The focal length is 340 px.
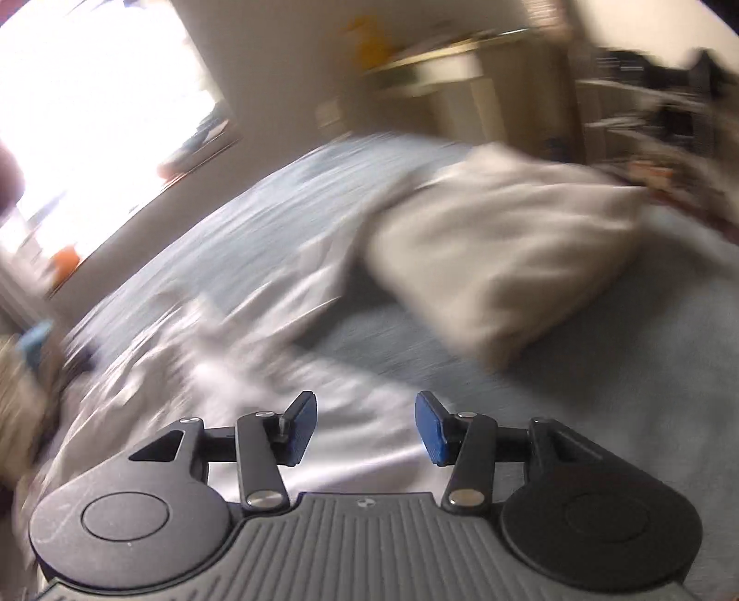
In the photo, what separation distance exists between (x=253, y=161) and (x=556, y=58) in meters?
1.414

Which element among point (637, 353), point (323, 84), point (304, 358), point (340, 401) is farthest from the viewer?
point (323, 84)

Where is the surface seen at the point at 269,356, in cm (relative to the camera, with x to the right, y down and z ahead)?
(-9.2, 3.5, 30.6)

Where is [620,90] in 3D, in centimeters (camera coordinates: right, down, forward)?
(81.2, -73.5, 69.9)

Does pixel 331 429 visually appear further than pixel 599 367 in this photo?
Yes

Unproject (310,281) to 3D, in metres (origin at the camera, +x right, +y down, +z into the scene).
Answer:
(-0.069, -0.043, 0.400)

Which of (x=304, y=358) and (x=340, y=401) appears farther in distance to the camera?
(x=304, y=358)

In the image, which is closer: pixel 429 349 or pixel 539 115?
pixel 429 349

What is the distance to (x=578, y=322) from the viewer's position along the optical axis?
8.73 inches

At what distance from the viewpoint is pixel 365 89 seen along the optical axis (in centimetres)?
145.5

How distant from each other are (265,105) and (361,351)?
158.0cm

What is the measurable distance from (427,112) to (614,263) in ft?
4.553

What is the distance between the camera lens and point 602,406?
0.174m

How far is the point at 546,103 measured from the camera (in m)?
1.011

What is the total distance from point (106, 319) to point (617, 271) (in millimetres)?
1071

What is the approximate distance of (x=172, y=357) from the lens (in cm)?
38.0

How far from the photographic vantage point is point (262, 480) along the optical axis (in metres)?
0.064

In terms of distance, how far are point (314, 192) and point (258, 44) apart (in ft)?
4.046

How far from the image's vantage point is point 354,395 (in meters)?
0.261

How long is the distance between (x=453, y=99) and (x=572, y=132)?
1.584 ft

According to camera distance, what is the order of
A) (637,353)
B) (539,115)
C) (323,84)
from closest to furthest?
(637,353)
(539,115)
(323,84)

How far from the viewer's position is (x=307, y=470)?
22.6 centimetres

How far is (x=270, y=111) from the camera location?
139.3 cm
